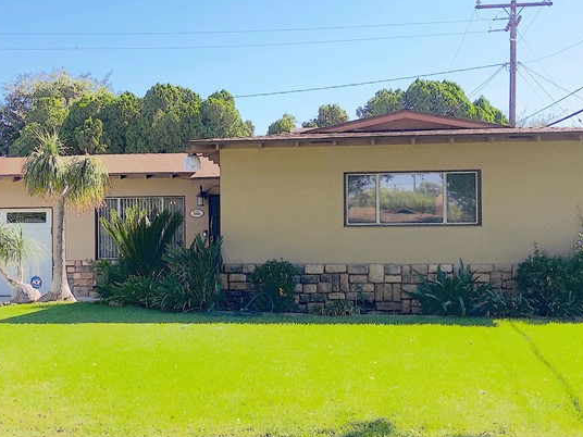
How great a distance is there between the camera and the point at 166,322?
10865mm

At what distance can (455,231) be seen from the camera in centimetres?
1310

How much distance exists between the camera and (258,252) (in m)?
13.3

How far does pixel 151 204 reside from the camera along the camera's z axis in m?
16.5

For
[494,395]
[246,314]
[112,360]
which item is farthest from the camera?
[246,314]

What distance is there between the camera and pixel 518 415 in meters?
5.74

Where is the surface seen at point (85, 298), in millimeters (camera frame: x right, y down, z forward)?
(-5247, 2038, 16043)

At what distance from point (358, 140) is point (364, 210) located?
1.52 meters

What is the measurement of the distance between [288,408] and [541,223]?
29.0 feet

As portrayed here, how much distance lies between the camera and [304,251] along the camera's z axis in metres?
13.2

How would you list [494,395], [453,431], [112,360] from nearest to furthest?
[453,431] < [494,395] < [112,360]

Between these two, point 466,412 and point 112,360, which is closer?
point 466,412

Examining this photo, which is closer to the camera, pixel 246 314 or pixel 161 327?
pixel 161 327

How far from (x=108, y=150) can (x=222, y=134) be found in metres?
5.22

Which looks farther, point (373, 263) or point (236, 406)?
point (373, 263)

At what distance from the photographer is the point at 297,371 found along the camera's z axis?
721 cm

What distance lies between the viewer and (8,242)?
13.8m

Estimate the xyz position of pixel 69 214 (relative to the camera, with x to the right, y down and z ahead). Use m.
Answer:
(-5.84, -0.09, 16.53)

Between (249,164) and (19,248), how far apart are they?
18.3 ft

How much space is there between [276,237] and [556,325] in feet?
17.5

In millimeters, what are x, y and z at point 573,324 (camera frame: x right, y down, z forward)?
(4543, 1728, 11003)

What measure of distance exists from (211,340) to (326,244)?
4742 millimetres

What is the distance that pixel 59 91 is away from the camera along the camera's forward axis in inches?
1468
